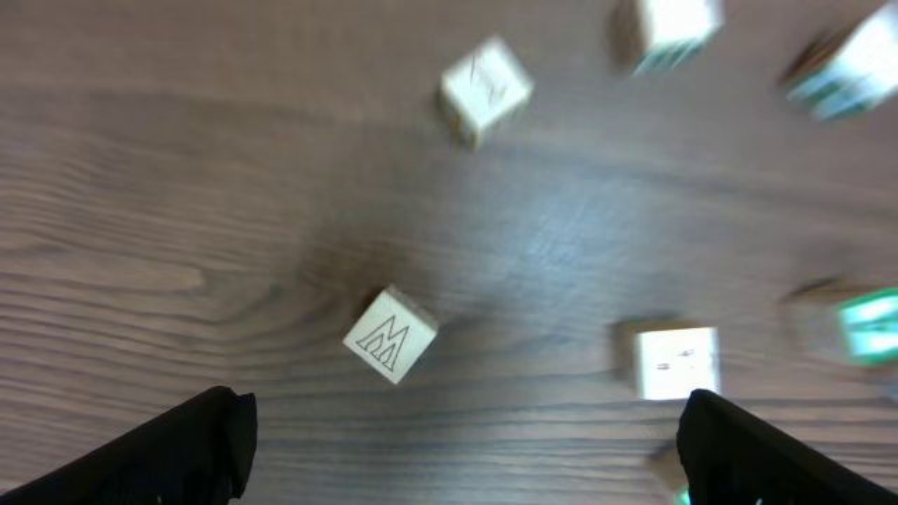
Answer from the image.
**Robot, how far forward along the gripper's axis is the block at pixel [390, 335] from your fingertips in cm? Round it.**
9cm.

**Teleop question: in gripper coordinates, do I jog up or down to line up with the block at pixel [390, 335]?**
Down.

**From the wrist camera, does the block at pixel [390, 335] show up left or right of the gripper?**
Left.

